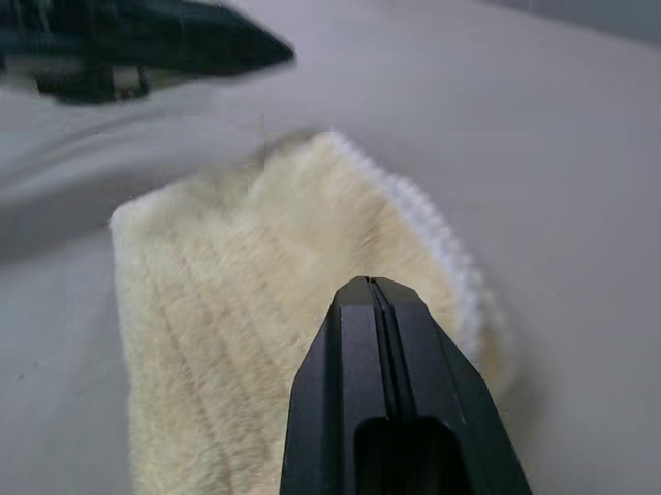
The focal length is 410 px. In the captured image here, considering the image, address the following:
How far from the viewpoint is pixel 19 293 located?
0.603 feet

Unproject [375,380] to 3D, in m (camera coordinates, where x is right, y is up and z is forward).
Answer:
(0.008, -0.020, 0.062)

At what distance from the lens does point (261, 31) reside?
18.0cm

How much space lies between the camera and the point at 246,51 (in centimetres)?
18.1

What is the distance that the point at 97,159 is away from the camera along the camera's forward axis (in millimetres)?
263

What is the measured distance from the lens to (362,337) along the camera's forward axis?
0.069 meters

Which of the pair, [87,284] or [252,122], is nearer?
[87,284]

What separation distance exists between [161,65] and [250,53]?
1.53 inches

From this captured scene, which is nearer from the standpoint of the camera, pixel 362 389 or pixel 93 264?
pixel 362 389

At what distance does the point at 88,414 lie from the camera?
0.482 ft

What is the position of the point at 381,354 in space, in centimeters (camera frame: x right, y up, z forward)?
(0.9, -1.8, 6.8)

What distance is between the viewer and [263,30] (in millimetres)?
181

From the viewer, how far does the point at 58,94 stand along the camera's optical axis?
0.587 feet

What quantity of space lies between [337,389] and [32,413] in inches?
5.68

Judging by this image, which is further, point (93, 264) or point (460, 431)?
point (93, 264)

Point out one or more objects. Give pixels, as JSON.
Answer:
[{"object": "towel", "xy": [278, 319]}]
